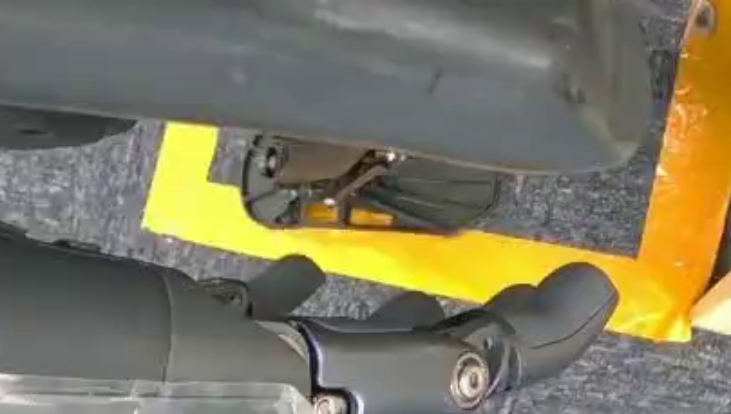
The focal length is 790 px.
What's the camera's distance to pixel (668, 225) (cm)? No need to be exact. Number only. 61
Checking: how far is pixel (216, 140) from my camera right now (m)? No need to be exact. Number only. 0.75
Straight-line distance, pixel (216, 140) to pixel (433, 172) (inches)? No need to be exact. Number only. 9
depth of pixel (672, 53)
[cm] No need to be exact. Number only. 62
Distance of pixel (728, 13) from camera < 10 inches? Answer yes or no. no
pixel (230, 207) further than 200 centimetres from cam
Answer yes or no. no
